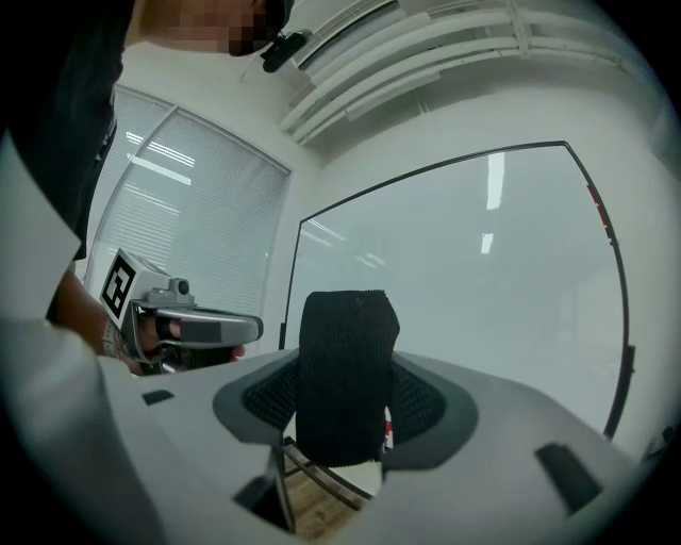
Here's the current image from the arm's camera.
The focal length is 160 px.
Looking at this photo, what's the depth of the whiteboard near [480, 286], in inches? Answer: Close to 12.5 in.
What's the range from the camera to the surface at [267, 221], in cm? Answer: Depth: 115.0 cm.
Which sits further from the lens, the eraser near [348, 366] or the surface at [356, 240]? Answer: It would be the surface at [356, 240].
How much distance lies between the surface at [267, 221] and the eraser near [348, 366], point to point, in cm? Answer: It comes to 129.2 cm.
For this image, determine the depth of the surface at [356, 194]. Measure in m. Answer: It's about 0.664 m away.
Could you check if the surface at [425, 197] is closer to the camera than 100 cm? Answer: Yes.
